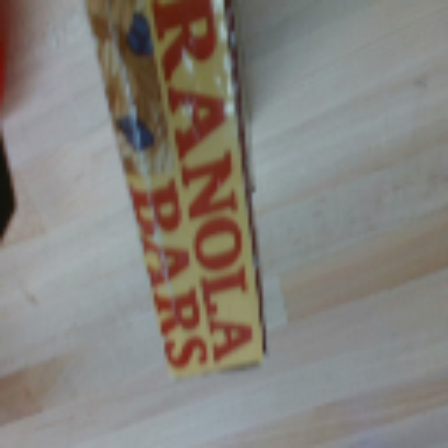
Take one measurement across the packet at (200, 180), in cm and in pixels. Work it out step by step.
Actual size ≈ 3.4 cm
Edges: (132, 188), (250, 175)
Size in pixels = √((250 − 132)² + (188 − 175)²) = 119 px
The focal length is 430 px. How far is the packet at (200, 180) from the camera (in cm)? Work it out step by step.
Distance = focal length × actual size / size in pixels = 430 × 3.4 / 119 = 12.3 cm
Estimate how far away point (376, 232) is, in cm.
28.5
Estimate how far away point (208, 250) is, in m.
0.131
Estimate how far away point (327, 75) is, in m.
0.245
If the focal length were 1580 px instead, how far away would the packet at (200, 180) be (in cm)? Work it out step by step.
Distance = focal length × actual size / size in pixels = 1580 × 3.4 / 119 = 45.1 cm
